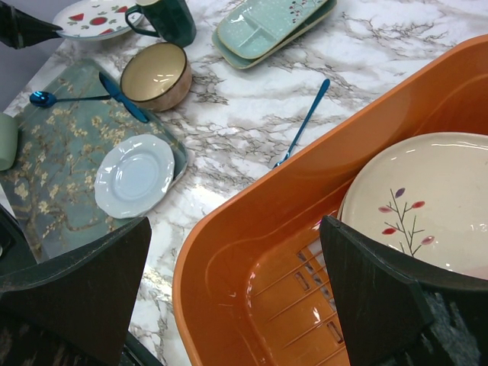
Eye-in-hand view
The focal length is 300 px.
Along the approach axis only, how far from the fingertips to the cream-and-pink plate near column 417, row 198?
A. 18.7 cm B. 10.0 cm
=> B. 10.0 cm
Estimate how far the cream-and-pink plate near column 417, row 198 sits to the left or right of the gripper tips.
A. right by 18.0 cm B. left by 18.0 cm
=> A. right by 18.0 cm
